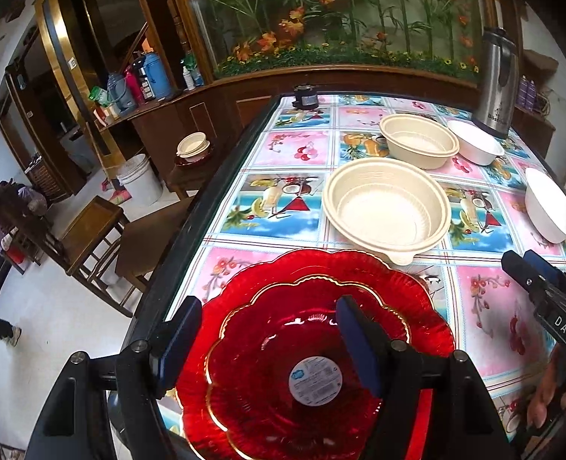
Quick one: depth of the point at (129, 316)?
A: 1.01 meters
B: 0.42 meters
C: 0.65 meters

A

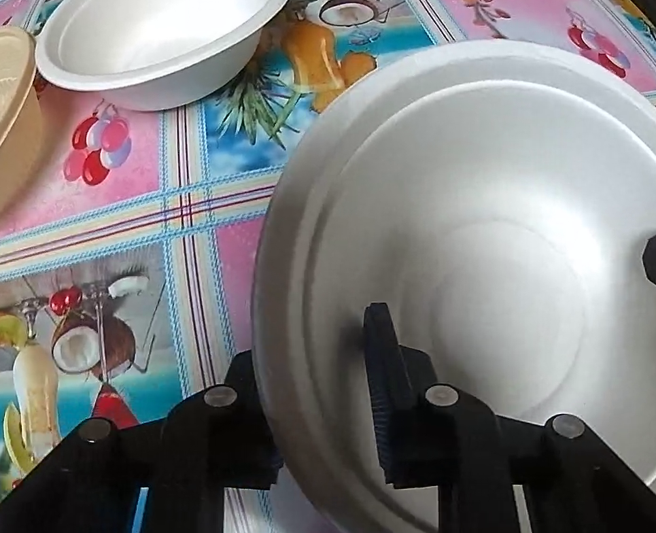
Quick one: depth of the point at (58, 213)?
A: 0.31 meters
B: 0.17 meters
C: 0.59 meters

B

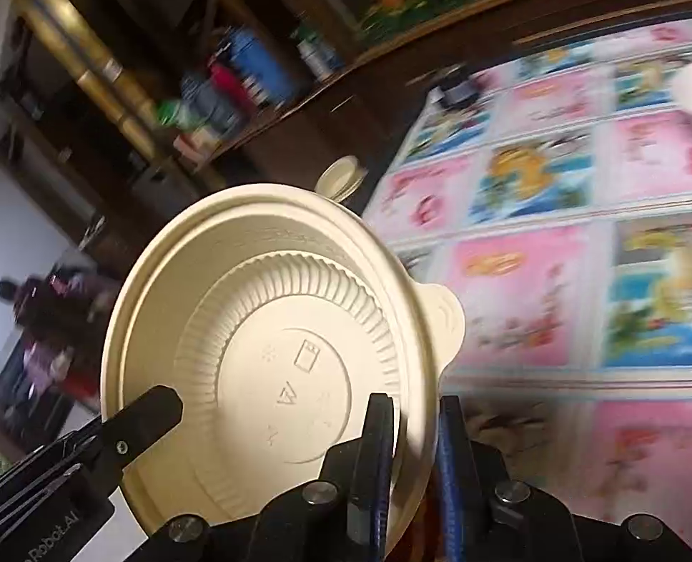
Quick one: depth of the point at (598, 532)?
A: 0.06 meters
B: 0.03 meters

A

